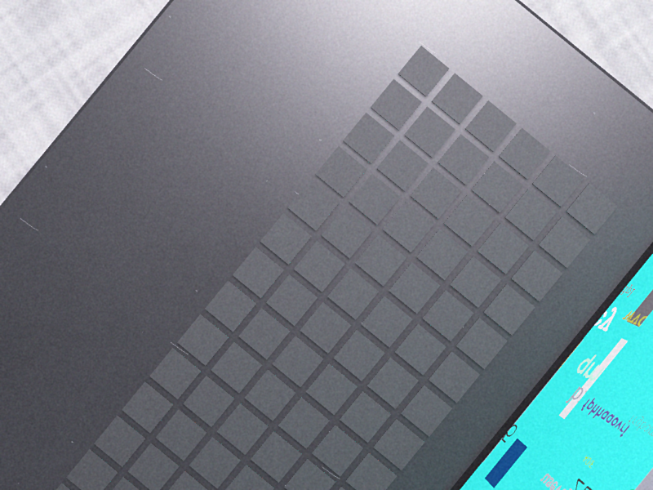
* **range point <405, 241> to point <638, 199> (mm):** 104
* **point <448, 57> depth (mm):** 479
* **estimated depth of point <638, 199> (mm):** 478
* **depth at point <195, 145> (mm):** 478
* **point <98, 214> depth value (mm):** 478
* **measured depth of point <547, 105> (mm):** 478
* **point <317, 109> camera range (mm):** 478
